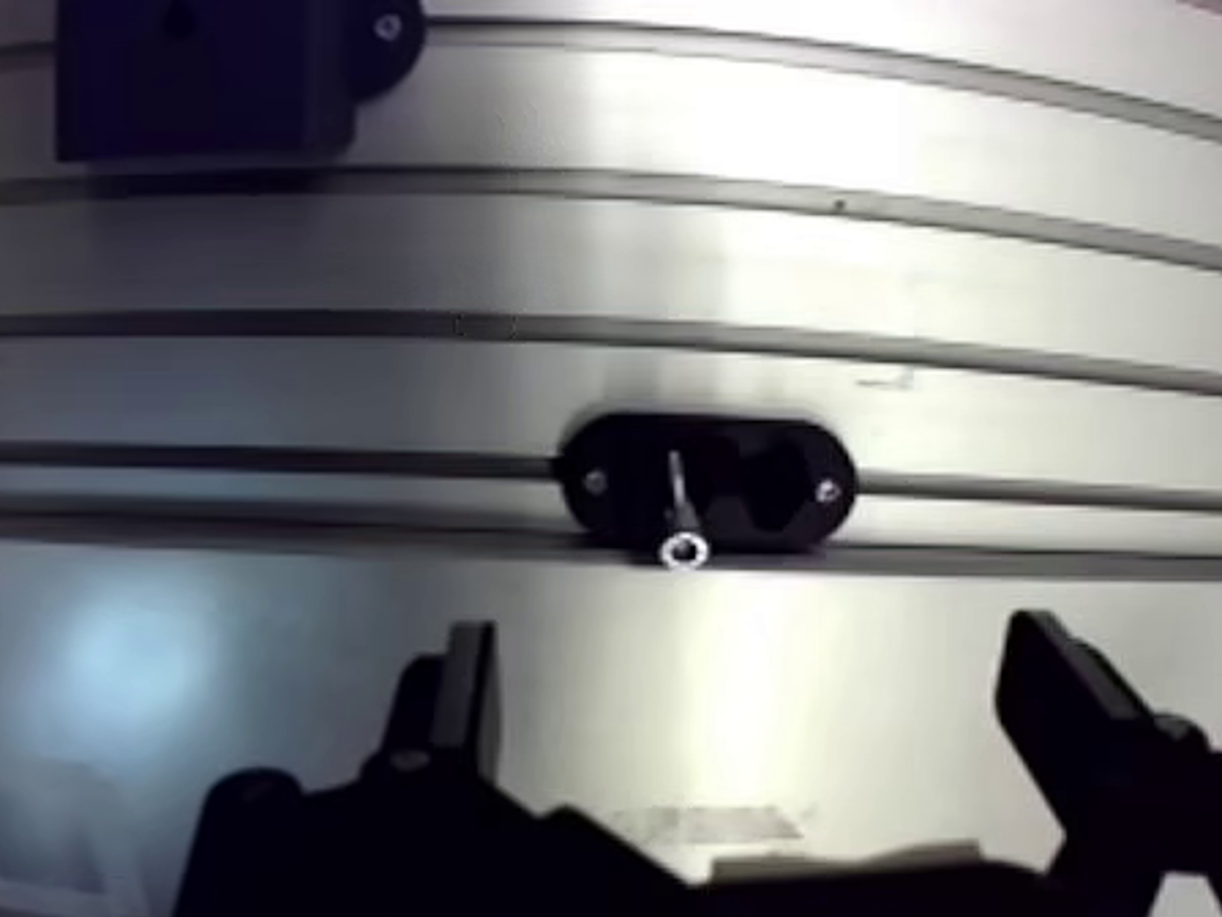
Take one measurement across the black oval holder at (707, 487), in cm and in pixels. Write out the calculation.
True size ≈ 10.5 cm
Edges: (560, 485), (857, 485)
Apparent size = 857 − 560 = 297 px
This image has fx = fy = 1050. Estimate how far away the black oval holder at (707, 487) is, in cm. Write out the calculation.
Depth = focal length × true size / apparent size = 1050 × 10.5 / 297 = 37.1 cm
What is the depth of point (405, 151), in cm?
32.4
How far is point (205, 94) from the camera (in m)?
0.251
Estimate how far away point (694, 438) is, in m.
0.357
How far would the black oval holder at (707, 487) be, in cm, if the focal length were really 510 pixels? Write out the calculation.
Depth = focal length × true size / apparent size = 510 × 10.5 / 297 = 18.0 cm
